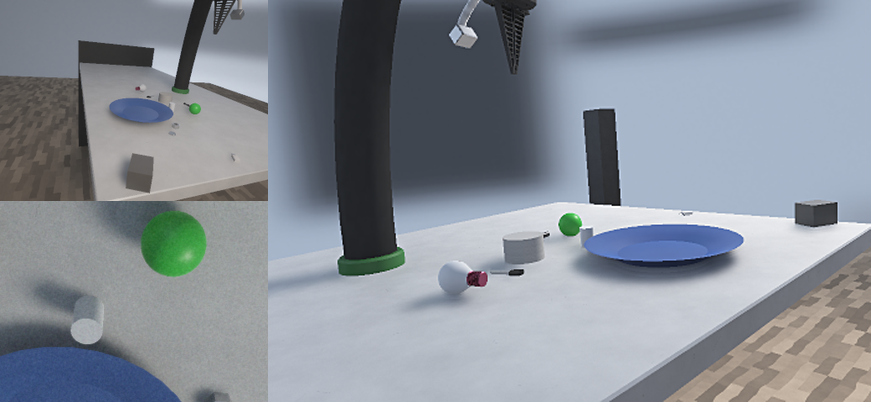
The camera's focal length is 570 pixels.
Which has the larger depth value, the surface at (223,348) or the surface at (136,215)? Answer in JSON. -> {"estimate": "surface at (223,348)"}
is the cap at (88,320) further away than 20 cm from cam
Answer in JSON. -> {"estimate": true}
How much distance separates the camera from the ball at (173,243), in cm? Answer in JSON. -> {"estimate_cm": 33.3}
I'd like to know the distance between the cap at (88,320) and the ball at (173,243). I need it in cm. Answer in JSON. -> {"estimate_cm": 7.9}
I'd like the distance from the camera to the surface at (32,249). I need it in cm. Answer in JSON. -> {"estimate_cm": 37.7}
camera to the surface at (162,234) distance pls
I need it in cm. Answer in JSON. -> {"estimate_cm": 33.5}
